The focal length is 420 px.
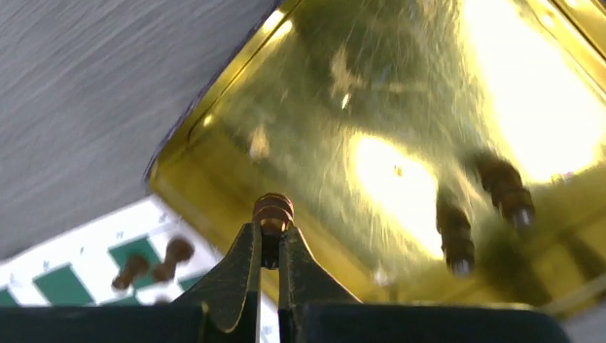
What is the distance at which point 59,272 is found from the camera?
292 mm

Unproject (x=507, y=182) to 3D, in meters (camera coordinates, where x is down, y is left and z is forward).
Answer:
(0.005, -0.096, 0.204)

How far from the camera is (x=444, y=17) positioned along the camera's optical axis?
185 mm

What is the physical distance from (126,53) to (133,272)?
0.139 meters

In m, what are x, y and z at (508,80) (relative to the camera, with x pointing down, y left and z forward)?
(-0.040, -0.089, 0.190)

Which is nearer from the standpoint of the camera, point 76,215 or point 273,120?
point 273,120

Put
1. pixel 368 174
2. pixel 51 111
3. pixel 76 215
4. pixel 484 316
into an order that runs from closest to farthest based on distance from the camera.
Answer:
pixel 484 316, pixel 368 174, pixel 51 111, pixel 76 215

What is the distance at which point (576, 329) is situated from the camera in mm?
235

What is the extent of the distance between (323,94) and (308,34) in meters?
0.029

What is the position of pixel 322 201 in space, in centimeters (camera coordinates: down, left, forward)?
(1.6, -1.0, 22.9)

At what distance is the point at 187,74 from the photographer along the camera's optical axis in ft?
0.720

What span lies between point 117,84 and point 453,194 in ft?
0.620

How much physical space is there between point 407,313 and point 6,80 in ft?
0.938

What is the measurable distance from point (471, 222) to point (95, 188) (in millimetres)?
221

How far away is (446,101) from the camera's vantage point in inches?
7.79

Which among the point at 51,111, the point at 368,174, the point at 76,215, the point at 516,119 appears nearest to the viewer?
the point at 516,119

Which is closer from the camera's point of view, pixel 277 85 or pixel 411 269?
pixel 277 85

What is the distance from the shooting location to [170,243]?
26.0 cm

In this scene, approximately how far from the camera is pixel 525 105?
0.192 m

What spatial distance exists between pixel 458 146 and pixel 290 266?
136mm

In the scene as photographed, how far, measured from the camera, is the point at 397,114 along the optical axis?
0.204m

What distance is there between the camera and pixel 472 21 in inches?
7.22

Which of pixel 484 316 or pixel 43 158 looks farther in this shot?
pixel 43 158
